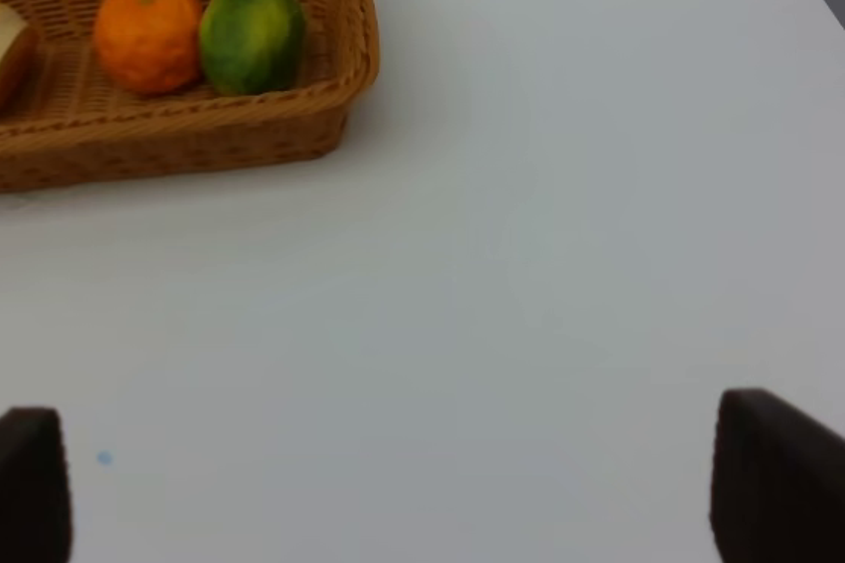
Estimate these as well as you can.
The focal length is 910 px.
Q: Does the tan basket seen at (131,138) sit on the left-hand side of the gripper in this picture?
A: yes
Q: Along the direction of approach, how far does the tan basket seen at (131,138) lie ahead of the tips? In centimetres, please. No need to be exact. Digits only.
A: 38
